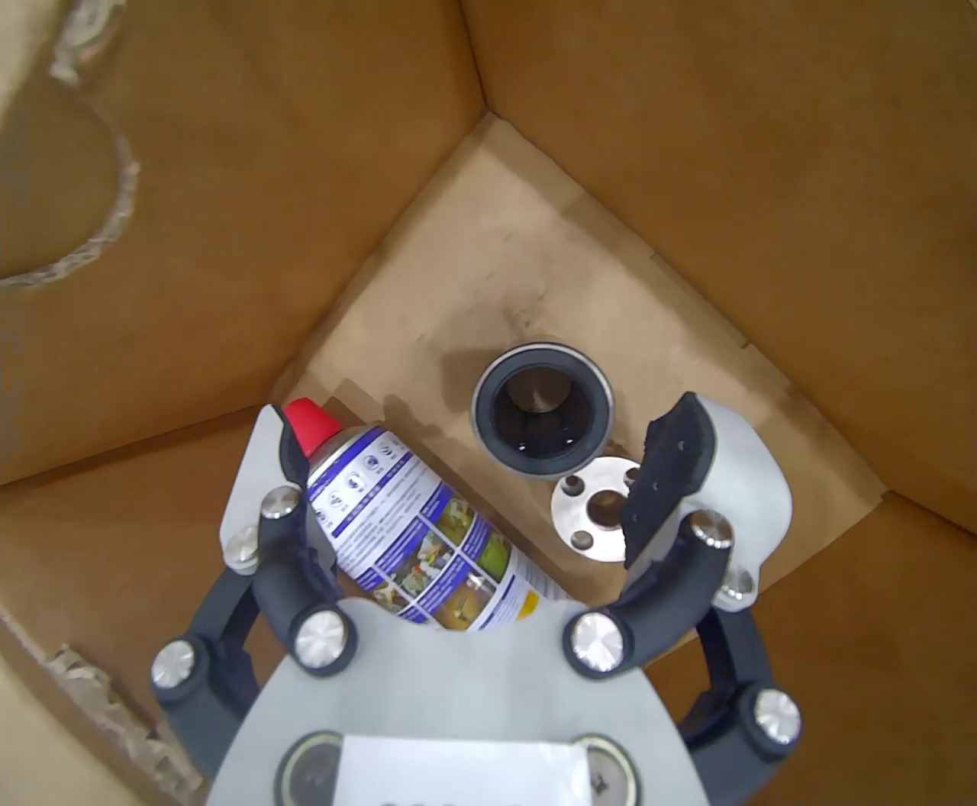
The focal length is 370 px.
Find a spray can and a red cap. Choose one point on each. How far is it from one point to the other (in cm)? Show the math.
Spray can: at (401, 533), depth ≈ 15.8 cm
Red cap: at (314, 427), depth ≈ 17.8 cm
Gap across the image ≈ 6.4 cm
Depth gap = 17.8 − 15.8 = 2.0 cm
Total distance = √(gap across the image² + depth gap²) = √(6.4² + 2.0²) = 6.7 cm
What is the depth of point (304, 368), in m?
0.219
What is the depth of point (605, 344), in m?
0.186
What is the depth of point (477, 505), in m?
0.212
